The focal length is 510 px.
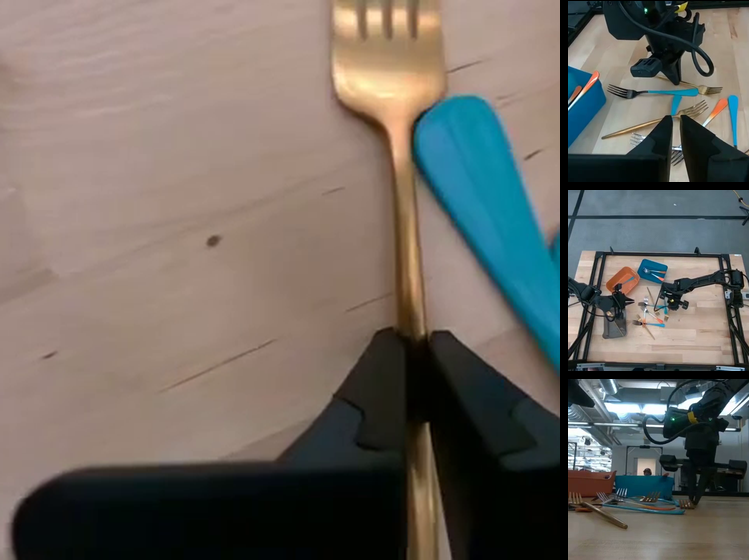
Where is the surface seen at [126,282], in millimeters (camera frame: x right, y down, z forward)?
(-29, 0, 105)

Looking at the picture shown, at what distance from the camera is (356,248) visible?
0.101 m

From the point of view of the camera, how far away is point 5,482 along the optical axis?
10.8 centimetres

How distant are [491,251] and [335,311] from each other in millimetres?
33

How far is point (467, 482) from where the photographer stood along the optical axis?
0.065m

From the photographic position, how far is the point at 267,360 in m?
0.103

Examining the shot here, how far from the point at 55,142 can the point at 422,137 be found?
0.232 feet

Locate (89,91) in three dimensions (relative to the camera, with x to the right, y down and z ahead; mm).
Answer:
(-36, -36, 104)

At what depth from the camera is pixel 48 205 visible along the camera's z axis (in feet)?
0.346

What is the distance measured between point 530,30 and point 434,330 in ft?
0.207

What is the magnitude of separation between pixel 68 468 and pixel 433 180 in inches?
3.61

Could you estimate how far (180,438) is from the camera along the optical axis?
0.105 metres

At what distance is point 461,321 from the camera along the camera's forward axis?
0.098 m

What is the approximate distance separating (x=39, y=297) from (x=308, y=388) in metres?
0.055

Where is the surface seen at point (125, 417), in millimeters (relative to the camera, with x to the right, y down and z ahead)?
(-30, 27, 106)

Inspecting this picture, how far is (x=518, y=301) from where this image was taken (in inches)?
3.72

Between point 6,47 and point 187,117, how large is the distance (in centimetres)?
3.6

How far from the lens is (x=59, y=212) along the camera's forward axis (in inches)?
4.15
